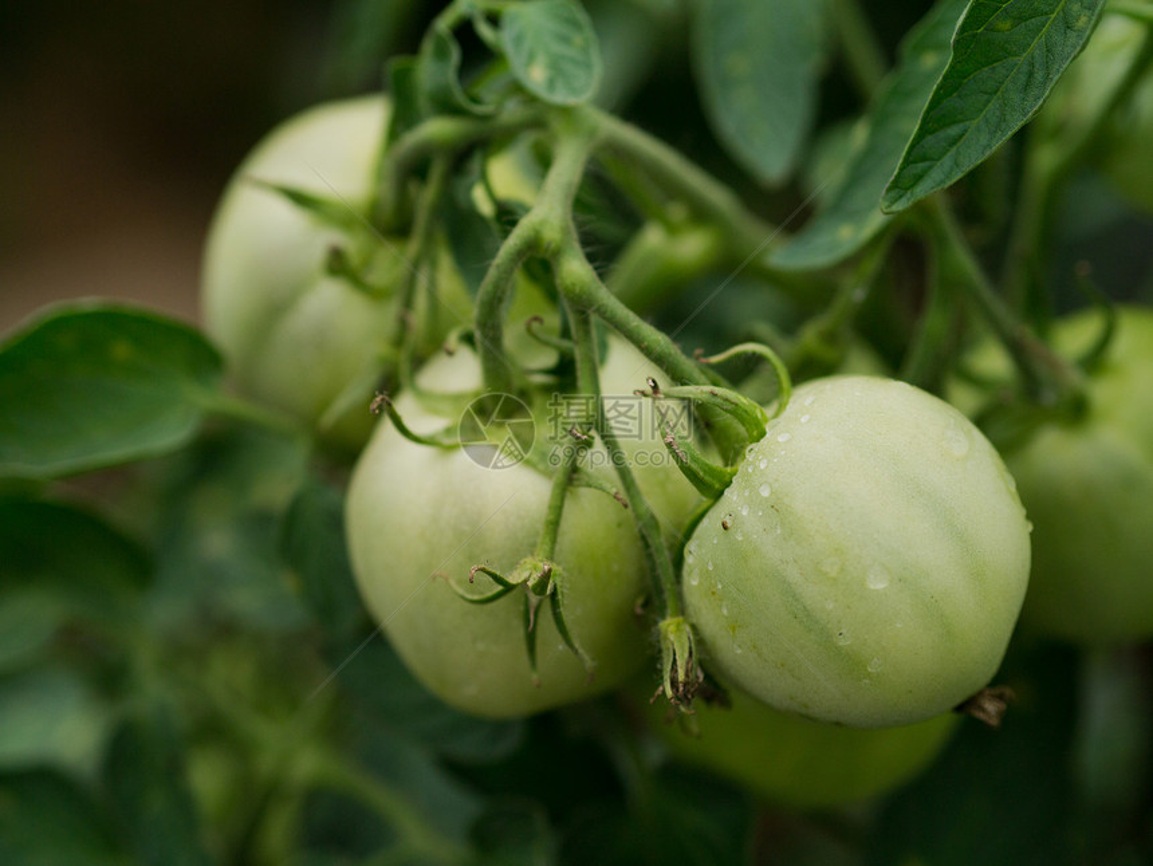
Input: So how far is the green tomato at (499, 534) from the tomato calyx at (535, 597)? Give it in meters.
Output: about 0.013 m
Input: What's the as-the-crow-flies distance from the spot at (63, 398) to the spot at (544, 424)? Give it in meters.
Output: about 0.121 m
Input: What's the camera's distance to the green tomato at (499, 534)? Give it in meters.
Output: about 0.270 m
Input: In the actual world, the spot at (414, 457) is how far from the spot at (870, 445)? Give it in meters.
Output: about 0.083 m
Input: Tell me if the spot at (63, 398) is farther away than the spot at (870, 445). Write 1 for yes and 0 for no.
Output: 1
